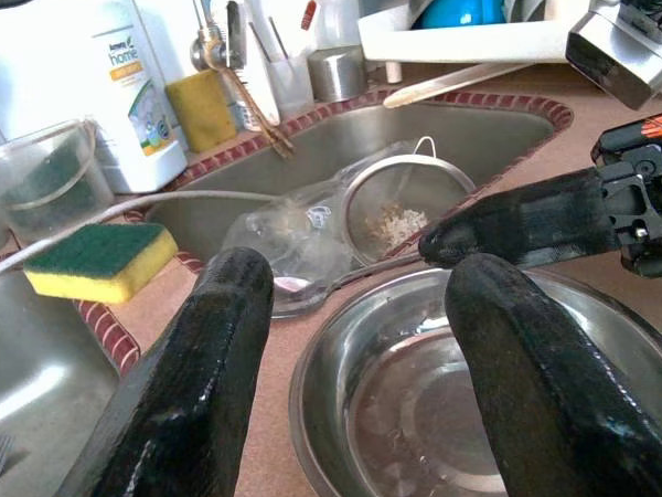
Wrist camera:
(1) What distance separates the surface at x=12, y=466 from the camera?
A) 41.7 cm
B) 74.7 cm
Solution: A
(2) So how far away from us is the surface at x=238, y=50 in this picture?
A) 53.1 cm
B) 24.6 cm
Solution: A
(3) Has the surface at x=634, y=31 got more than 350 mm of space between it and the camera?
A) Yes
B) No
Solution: B
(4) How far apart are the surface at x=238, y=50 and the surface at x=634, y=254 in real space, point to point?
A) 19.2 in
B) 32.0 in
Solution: A
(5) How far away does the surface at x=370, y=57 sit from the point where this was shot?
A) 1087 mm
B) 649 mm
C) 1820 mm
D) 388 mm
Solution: B
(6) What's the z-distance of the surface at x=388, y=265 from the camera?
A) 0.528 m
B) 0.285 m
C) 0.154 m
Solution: B
